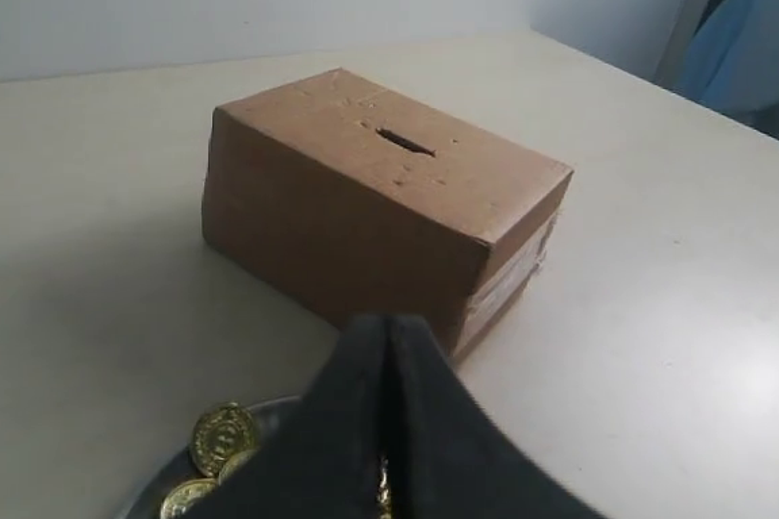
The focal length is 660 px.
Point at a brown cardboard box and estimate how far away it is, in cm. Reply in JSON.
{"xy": [356, 196], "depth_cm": 36.9}
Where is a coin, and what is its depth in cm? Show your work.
Position in the image: (223, 431)
Edge pixels: (204, 415), (233, 454)
Span in the image = √((233 − 204)² + (454 − 415)²) = 49 px
True span ≈ 2.3 cm
Depth = focal length × true span ÷ span in the image = 660 × 2.3 ÷ 49 = 31.0 cm
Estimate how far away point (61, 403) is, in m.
0.334
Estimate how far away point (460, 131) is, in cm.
44.9
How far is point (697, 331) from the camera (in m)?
0.480
